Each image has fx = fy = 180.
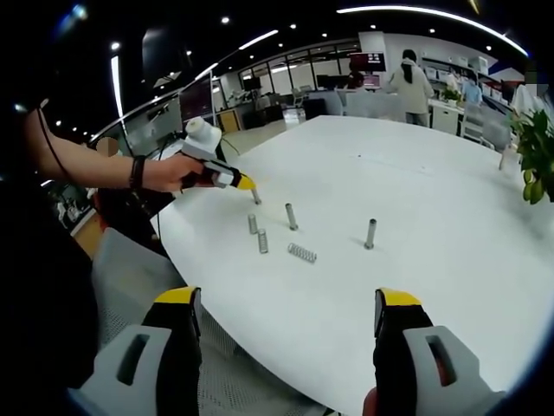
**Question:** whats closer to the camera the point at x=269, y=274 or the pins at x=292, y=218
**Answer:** point at x=269, y=274

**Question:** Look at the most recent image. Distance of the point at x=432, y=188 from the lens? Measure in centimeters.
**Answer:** 34.9

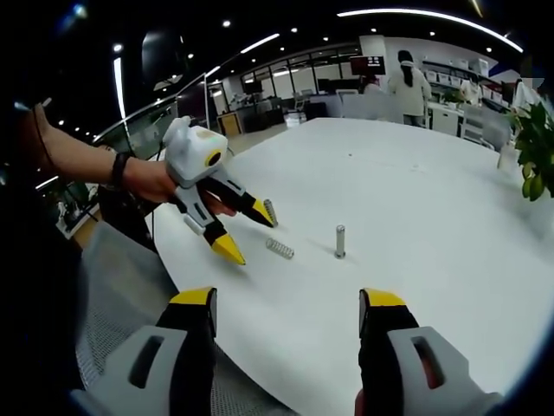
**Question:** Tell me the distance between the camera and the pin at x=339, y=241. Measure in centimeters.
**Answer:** 24.3

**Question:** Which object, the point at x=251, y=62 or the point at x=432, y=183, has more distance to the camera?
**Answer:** point at x=251, y=62

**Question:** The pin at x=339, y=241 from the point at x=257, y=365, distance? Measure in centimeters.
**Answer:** 19.7

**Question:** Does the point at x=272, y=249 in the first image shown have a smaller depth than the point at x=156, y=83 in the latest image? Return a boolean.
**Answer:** True

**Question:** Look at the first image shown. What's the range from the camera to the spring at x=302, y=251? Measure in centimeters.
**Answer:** 30.0

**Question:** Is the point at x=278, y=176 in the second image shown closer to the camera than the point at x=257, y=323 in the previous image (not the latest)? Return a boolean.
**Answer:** False

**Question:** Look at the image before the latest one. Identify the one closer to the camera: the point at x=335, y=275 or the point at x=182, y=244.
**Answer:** point at x=335, y=275

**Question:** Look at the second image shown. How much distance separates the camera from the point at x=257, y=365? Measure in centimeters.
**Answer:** 15.8

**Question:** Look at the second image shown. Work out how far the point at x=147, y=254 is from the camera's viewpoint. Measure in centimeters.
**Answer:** 32.9

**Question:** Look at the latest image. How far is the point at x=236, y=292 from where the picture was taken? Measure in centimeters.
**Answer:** 25.0

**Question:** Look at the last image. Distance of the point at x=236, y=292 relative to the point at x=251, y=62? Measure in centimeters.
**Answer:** 674.5

